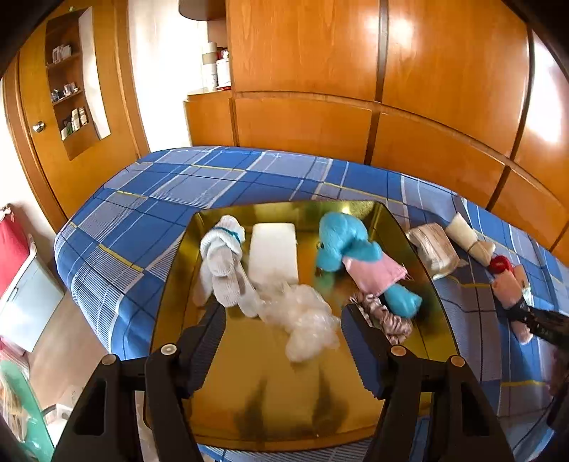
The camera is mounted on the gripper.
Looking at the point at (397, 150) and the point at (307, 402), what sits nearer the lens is the point at (307, 402).
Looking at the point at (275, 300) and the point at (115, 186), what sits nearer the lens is the point at (275, 300).
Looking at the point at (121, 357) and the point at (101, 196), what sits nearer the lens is the point at (121, 357).
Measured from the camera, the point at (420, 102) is 12.8 in away.
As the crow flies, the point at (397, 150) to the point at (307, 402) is 20.4 in.
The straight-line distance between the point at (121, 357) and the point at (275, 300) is 8.6 in.
